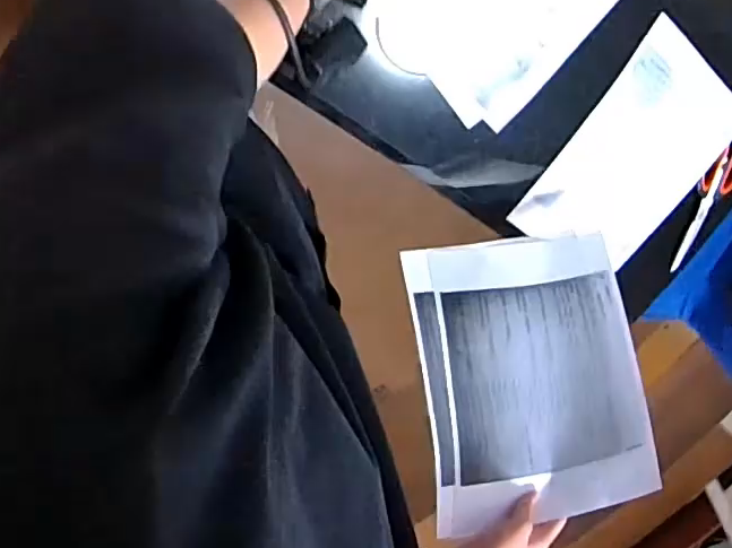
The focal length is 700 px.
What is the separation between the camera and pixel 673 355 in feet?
6.291

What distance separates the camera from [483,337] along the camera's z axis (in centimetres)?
69.7

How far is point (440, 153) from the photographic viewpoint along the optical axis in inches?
28.95

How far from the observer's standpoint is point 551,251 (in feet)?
2.460

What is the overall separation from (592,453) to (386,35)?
1.499 ft

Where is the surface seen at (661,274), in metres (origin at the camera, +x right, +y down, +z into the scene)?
(0.419, 0.025, 0.914)

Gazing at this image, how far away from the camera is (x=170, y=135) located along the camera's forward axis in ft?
0.793

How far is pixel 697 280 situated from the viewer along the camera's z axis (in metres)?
1.333

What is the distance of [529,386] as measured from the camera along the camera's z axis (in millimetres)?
683

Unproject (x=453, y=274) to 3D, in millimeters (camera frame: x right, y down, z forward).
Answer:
(92, 3, 728)

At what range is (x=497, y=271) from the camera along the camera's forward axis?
737 millimetres

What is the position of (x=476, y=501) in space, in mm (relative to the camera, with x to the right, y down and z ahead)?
(115, 214, 627)

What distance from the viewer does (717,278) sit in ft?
4.316
